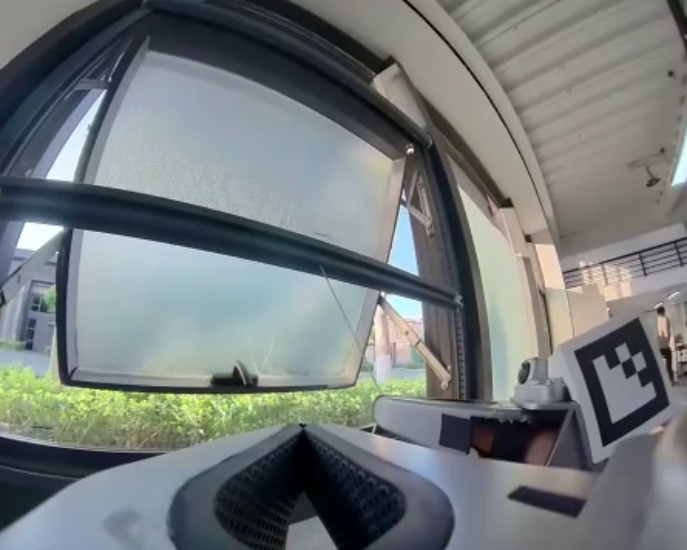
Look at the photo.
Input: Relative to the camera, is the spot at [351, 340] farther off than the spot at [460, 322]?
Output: yes
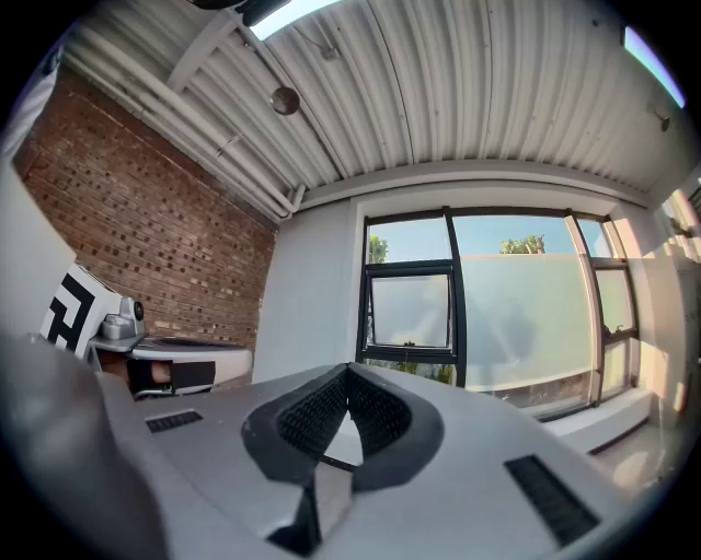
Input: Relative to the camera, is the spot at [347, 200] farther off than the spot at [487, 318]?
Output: yes
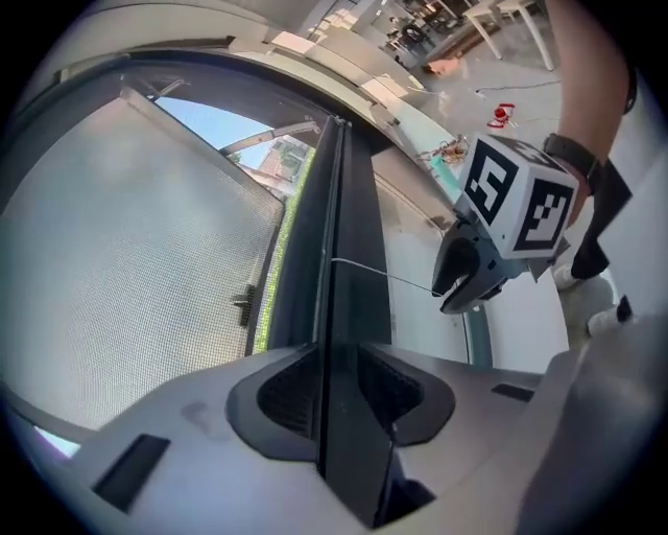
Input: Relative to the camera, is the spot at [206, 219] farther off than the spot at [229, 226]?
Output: no
